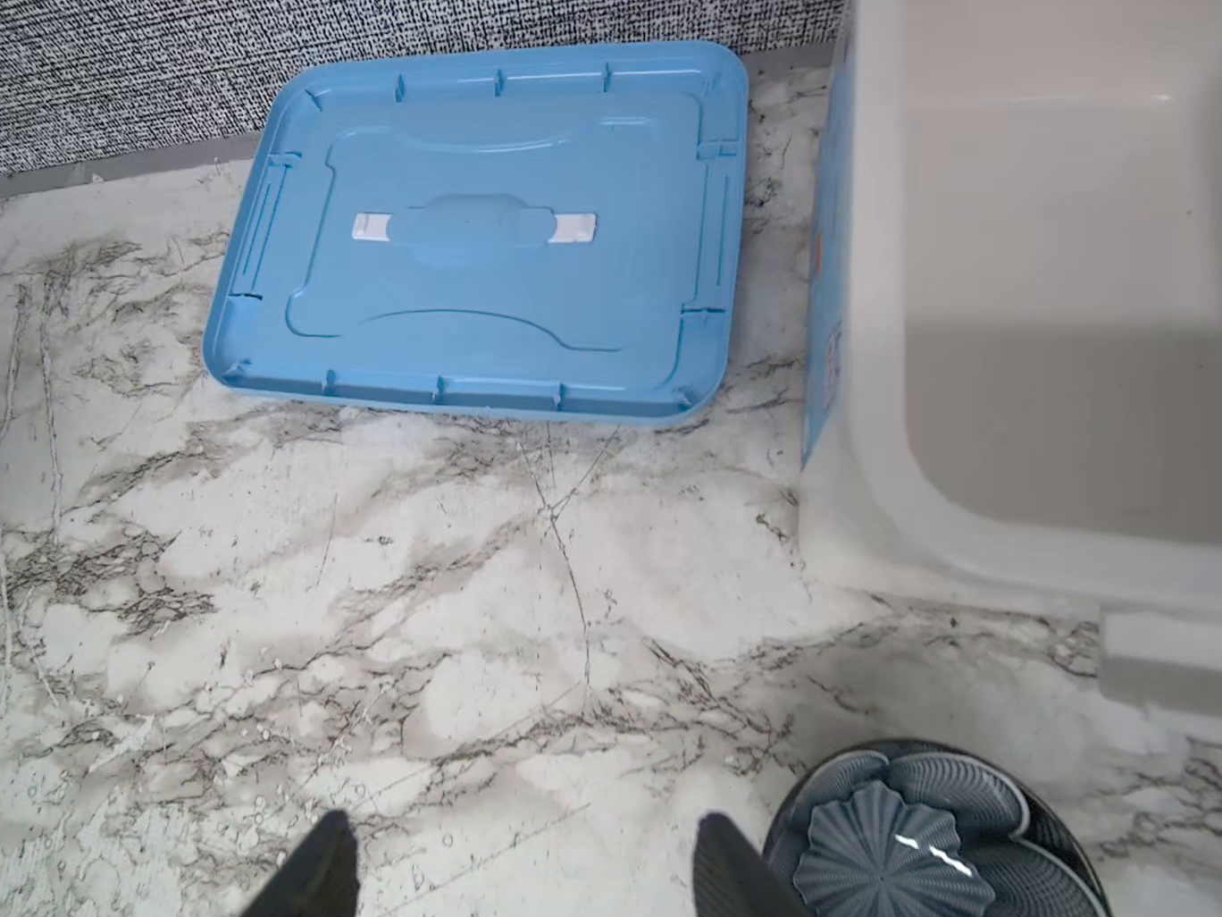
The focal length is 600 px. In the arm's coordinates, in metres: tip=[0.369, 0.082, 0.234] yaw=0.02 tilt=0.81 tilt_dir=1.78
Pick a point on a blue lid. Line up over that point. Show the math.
Blue lid: pixel (488, 239)
Where the gripper would land: (602, 758)
Offset right in the image ≈ -0.059 m
Offset up in the image ≈ 0.292 m
Image right, in the arm's axes = (cos(yaw), sin(yaw)) = (cos(0.02), sin(0.02)) = (1.000, 0.020)
Image up, in the arm's axes = (-sin(yaw), cos(yaw)) = (-0.020, 1.000)
Move = offset right × image right + offset up × image up = -0.059 × (1.000, 0.020) + 0.292 × (-0.020, 1.000) = (-0.065, 0.291) m
Goal = tip + move = (0.369, 0.082) + (-0.065, 0.291) = (0.304, 0.373) m
Distance to move = √((-0.065)² + 0.291²) = 0.298 m
Lined up already (within 0.02 m)? 0.298 ≥ 0.02, so no
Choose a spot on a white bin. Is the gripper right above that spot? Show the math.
White bin: pixel (1113, 306)
Where the gripper would land: (602, 758)
Offset right in the image ≈ 0.269 m
Offset up in the image ≈ 0.204 m
Image right, in the arm's axes = (cos(yaw), sin(yaw)) = (cos(0.02), sin(0.02)) = (1.000, 0.020)
Image up, in the arm's axes = (-sin(yaw), cos(yaw)) = (-0.020, 1.000)
Move = offset right × image right + offset up × image up = 0.269 × (1.000, 0.020) + 0.204 × (-0.020, 1.000) = (0.265, 0.209) m
Goal = tip + move = (0.369, 0.082) + (0.265, 0.209) = (0.634, 0.291) m
Distance to move = √(0.265² + 0.209²) = 0.337 m
Lined up (within 0.02 m)? 0.337 ≥ 0.02, so no
